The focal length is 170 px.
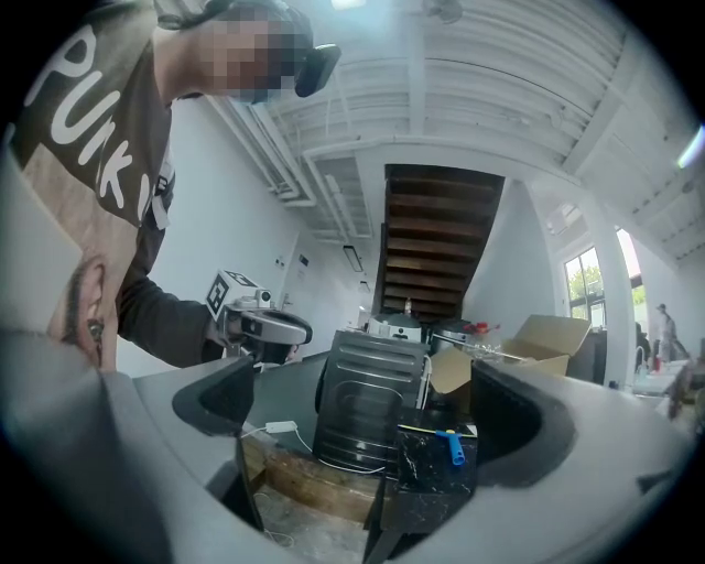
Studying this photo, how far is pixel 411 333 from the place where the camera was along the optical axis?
1.55 meters

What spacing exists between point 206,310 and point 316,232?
2767 mm

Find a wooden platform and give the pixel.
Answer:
[310, 475]

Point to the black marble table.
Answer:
(424, 486)

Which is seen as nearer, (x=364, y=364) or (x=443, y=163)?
(x=364, y=364)

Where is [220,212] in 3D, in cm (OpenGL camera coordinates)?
(-123.1, 65.7, -125.1)

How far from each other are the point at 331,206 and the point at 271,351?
2.08m

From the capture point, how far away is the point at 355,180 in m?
1.89

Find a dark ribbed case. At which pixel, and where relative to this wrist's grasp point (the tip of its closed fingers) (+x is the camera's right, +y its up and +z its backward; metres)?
(369, 409), offset (0.098, -0.627, -0.656)

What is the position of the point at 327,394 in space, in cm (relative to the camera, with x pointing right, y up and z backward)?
(-13.9, -63.2, -82.5)

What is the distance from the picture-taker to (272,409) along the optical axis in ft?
3.92

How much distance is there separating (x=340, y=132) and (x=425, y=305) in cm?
263.0

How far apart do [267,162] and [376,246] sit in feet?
7.12

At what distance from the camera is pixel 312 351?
314.3 centimetres

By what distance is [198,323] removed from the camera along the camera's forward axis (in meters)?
0.21

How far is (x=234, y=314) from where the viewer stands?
0.21 metres

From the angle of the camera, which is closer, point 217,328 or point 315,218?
point 217,328

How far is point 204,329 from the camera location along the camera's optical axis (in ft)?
0.71

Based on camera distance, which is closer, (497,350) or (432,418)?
(432,418)

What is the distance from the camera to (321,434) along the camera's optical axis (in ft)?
2.47

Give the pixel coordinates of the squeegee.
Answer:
(452,446)

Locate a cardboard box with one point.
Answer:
(545, 332)
